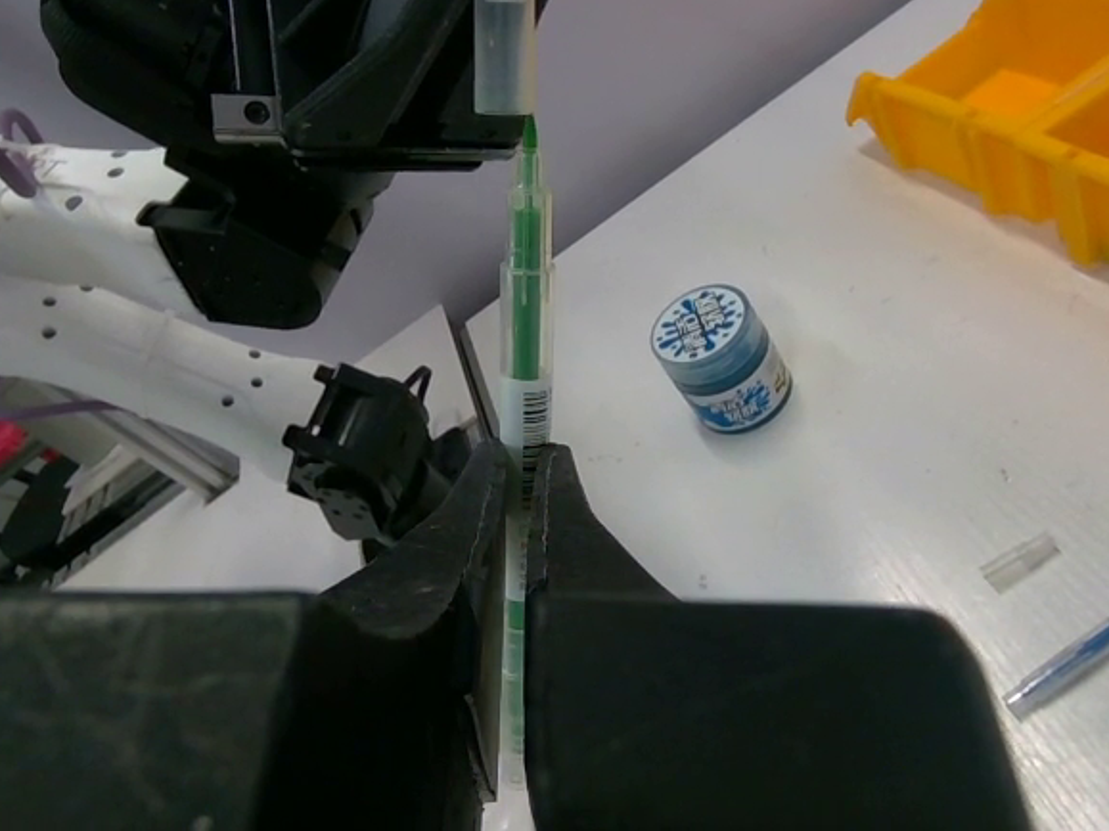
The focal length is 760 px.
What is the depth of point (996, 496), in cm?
35.7
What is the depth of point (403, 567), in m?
0.086
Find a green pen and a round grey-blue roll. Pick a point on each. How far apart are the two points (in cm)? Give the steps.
Green pen: pixel (529, 295), depth: about 13.3 cm
Round grey-blue roll: pixel (719, 355), depth: about 42.4 cm
Difference across the image: about 9.7 cm
Depth difference = 42.4 - 13.3 = 29.1 cm
Straight-line distance = sqrt(difference across the image^2 + depth difference^2) = sqrt(9.7^2 + 29.1^2) = 30.7 cm
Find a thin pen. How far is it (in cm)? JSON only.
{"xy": [1085, 655], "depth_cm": 29.9}
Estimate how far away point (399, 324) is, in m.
0.776
